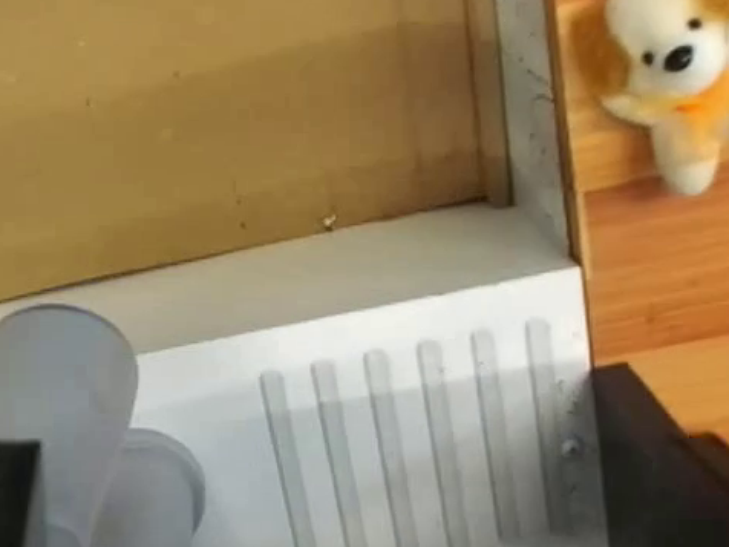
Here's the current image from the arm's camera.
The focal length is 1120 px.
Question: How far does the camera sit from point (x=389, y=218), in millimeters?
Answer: Roughly 481 mm.

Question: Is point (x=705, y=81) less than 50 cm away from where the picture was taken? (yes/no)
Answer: Yes.

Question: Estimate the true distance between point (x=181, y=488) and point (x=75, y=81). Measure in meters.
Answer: Roughly 0.173 m.

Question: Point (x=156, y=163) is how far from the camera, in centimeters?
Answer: Roughly 46.1 cm.

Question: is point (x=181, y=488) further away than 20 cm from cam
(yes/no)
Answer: Yes.

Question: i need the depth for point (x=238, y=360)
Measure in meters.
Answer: Roughly 0.389 m.

